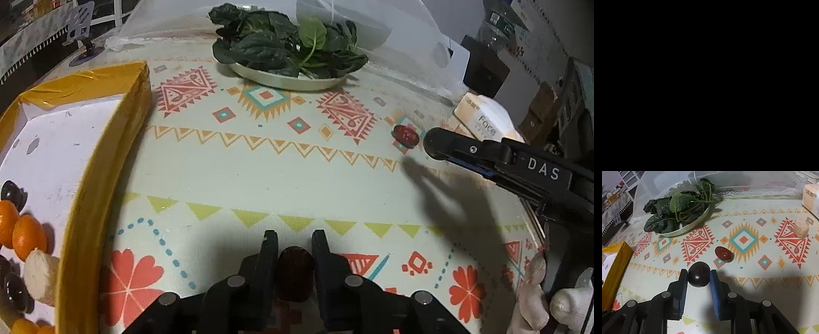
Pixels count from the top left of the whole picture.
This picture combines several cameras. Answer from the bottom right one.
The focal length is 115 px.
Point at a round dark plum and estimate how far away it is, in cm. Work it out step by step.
Pixel: (698, 273)
Endpoints: (697, 287), (700, 261)
Span in the image = √((700 - 697)² + (287 - 261)²) = 26 px
Actual span ≈ 2.9 cm
Distance = focal length × actual span / span in the image = 115 × 2.9 / 26 = 12.8 cm
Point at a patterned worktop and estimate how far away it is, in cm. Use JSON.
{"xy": [755, 286], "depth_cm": 13.1}
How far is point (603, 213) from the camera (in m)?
1.087
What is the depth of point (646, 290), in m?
0.199
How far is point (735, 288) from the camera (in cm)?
14.1
